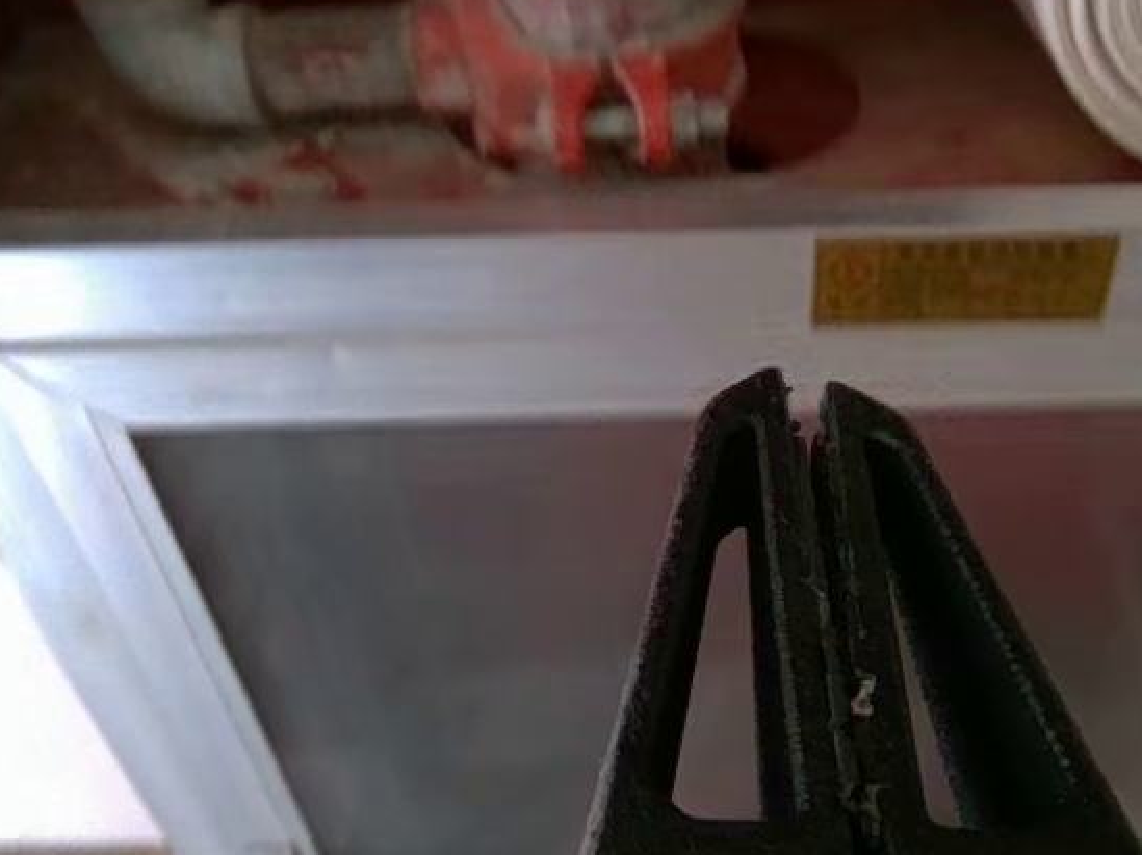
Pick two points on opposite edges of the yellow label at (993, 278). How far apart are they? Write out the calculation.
Actual size ≈ 9.4 cm
Opposite edges: (811, 282), (1113, 277)
Size in pixels = √((1113 - 811)² + (282 - 277)²) = 302 px
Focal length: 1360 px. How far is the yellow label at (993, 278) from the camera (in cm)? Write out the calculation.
Depth = focal length × actual size / size in pixels = 1360 × 9.4 / 302 = 42.3 cm
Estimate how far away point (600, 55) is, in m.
0.424
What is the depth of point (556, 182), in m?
0.436
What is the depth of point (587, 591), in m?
0.535
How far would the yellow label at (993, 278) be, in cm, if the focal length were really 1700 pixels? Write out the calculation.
Depth = focal length × actual size / size in pixels = 1700 × 9.4 / 302 = 52.9 cm
